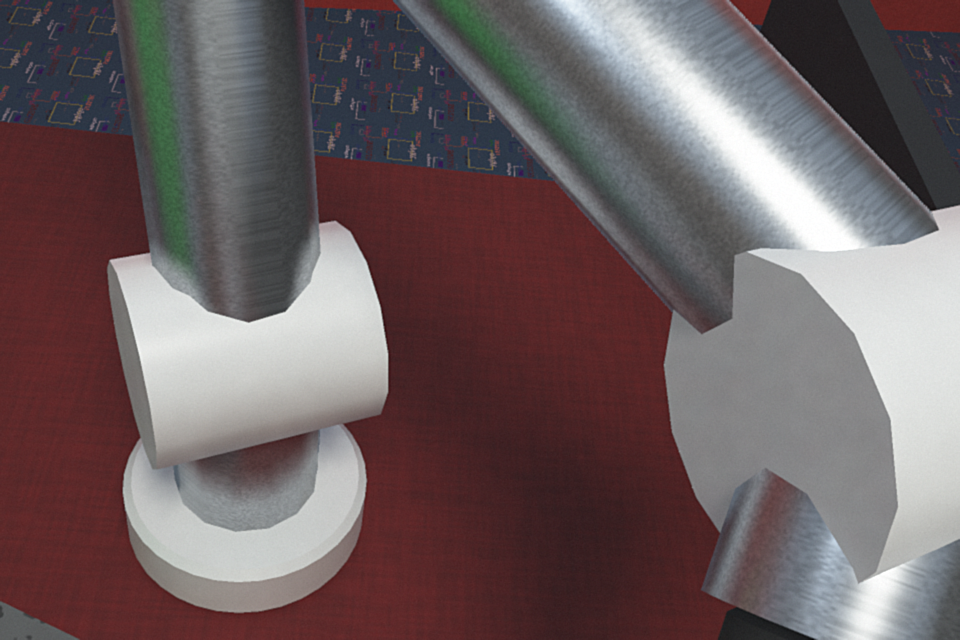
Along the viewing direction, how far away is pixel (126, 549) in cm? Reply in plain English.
The range from the camera to pixel (126, 549) is 53.3 centimeters.
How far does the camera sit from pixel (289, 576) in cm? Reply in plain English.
The z-distance from the camera to pixel (289, 576) is 50.4 centimeters.
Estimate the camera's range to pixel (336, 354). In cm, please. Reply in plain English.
The distance between the lens and pixel (336, 354) is 43.9 centimeters.
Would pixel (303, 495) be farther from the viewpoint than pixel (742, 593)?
Yes
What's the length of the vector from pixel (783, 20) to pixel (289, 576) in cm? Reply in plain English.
In the real scene, pixel (783, 20) and pixel (289, 576) are separated by 44.3 centimeters, point to point.
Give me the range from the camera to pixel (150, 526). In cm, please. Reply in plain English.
Looking through the camera, pixel (150, 526) is about 50.4 centimeters away.
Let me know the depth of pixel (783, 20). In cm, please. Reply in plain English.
The camera is separated from pixel (783, 20) by 67.7 centimeters.
